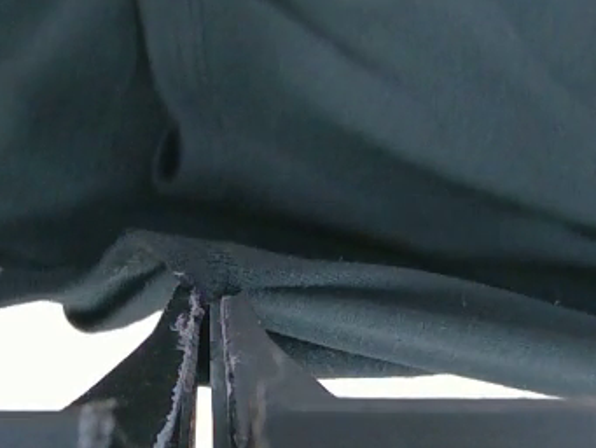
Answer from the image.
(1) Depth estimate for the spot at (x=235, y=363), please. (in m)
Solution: 0.094
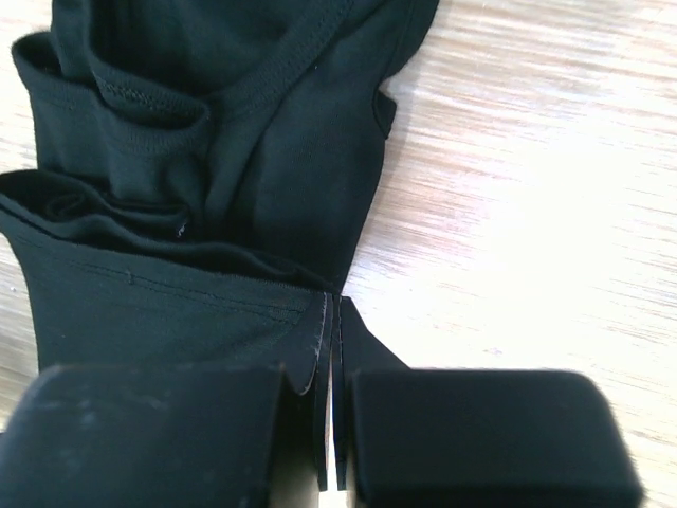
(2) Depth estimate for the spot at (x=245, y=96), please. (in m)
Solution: 0.167
